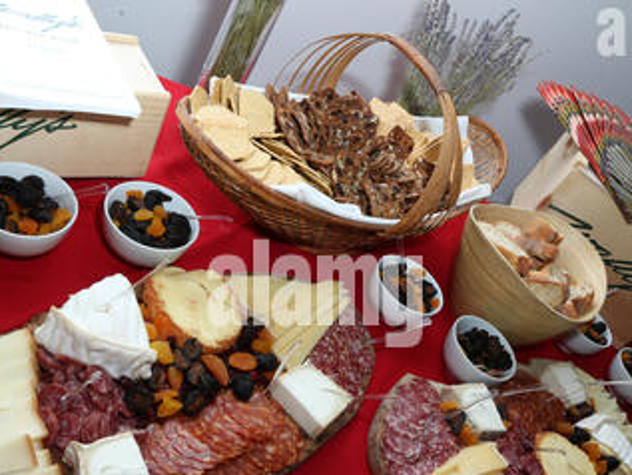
### Estimate the true distance between the wicker basket @ column 323, row 222 and the wooden bowl @ column 507, row 284. (in centimeters) Roughly is fine.
Around 27cm.

### Determine whether the wooden bowl @ column 507, row 284 is positioned farther from the camera than the spot at pixel column 196, row 472.
Yes.

### Is it the spot at pixel column 619, row 242 or the spot at pixel column 236, row 330 that's farther from the camera?
The spot at pixel column 619, row 242.

### How far does the spot at pixel column 196, row 472 sit from the spot at pixel column 619, row 242 (centimeters)? Roughly is fine.
Around 79cm.

### From the camera, how far is the wicker basket (centimeters)? Roughly is fine.
Around 88cm.

### how far away is the spot at pixel column 317, row 314 from the camera in this shot
(in centimeters) Roughly is fine.
Around 88cm.

### Estimate, in the real 3D scene, the distance from the spot at pixel column 236, row 330 to the spot at pixel column 317, row 314. (in centimeters) Roughly is fine.
Around 12cm.

